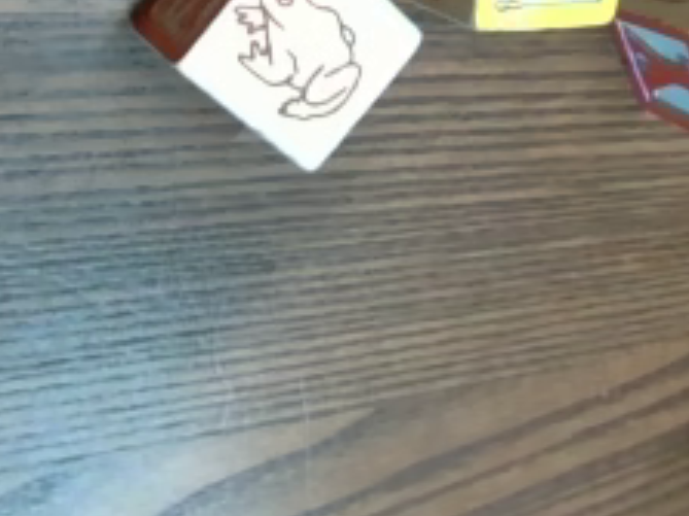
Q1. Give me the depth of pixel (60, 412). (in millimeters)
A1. roughly 200 millimeters

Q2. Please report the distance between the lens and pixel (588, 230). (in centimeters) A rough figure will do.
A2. roughly 24 centimeters

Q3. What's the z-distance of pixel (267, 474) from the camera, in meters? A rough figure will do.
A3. roughly 0.23 meters

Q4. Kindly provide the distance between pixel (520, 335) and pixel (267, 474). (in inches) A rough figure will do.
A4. roughly 3 inches

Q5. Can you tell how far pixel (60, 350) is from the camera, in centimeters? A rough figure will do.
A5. roughly 19 centimeters

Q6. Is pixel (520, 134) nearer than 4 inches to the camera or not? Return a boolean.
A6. false

